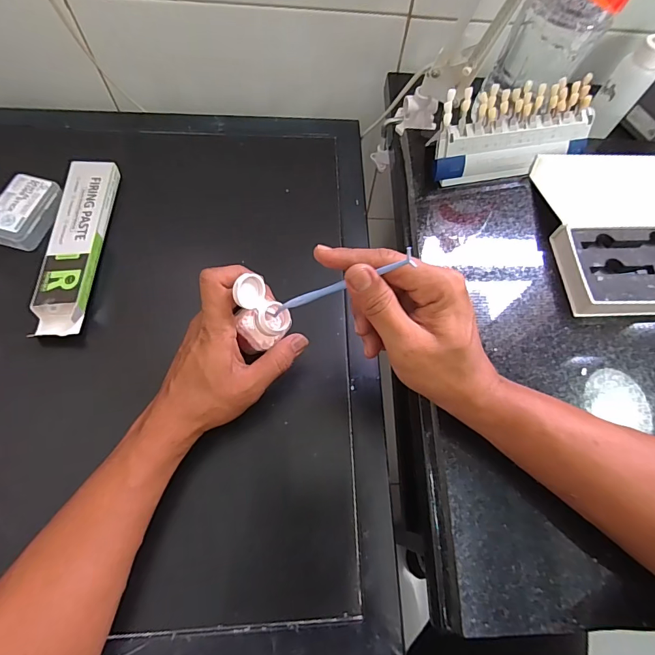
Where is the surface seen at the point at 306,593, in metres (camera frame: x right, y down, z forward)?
(-0.016, 0.218, 0.352)

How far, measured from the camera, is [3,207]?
441 mm

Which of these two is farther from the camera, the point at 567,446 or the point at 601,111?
the point at 601,111

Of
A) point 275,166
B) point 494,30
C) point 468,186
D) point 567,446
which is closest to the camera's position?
point 567,446

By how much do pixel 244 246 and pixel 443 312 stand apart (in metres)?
0.278

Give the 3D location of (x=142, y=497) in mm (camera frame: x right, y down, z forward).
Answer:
(-144, 132, 335)

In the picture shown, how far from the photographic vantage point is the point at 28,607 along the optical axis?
284mm

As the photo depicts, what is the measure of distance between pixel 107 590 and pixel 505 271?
1.377 feet

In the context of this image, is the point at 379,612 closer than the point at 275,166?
Yes

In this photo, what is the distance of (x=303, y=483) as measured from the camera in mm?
384

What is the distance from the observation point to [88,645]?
0.301 m

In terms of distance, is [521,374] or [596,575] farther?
[521,374]

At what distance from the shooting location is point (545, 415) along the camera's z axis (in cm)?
28.2

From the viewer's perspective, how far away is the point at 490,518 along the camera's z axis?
0.311 meters

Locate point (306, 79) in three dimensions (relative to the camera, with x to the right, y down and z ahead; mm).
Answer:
(-30, -371, 598)

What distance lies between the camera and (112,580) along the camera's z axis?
31.7 centimetres

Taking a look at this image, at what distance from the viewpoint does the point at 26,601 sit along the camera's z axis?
287 mm

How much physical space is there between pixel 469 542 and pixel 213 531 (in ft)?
0.693

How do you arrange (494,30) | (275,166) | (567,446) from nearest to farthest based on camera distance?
(567,446)
(494,30)
(275,166)

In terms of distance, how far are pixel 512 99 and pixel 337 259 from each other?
0.261 meters

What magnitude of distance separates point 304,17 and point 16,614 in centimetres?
69.0

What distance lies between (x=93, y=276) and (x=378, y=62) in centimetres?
45.1

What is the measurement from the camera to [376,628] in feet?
1.122
